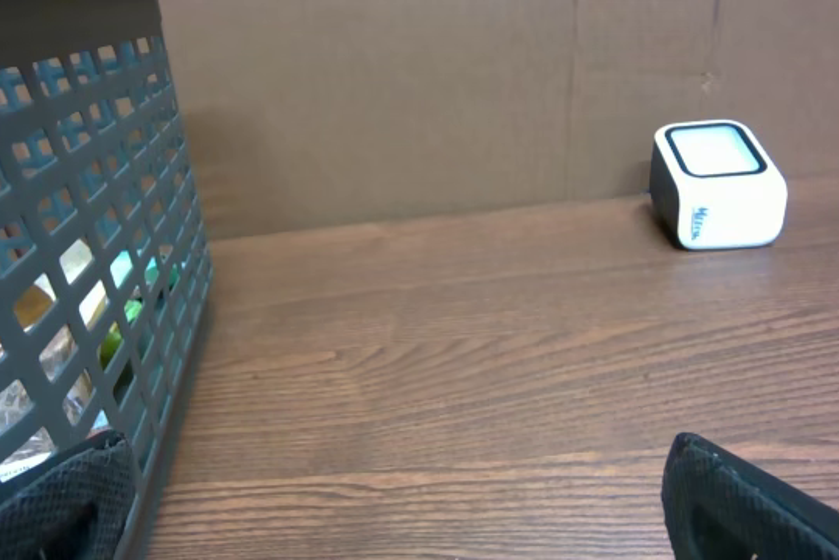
Measure the sideways offset of the grey basket @ <2, 199> from the jaws.
a) right 12.8 cm b) left 12.8 cm
b

Looking through the gripper camera, what's the vertical distance between the gripper's aim line and the grey basket @ <2, 199>?
a) down 2.4 cm b) up 2.4 cm
b

Would a 5 cm advance of the TCP along its approach vector fall short of the grey basket @ <2, 199>?
a) No b) Yes
b

